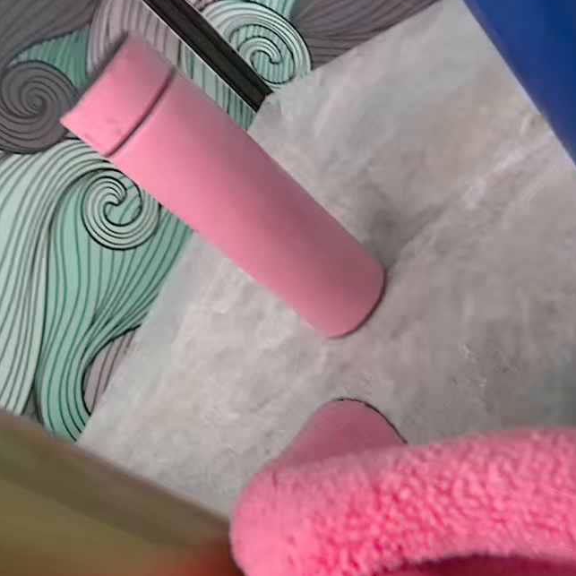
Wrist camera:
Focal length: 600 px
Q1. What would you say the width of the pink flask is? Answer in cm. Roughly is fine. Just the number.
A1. 6

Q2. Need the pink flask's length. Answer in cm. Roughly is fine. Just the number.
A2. 22

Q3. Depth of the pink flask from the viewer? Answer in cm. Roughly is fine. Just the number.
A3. 33

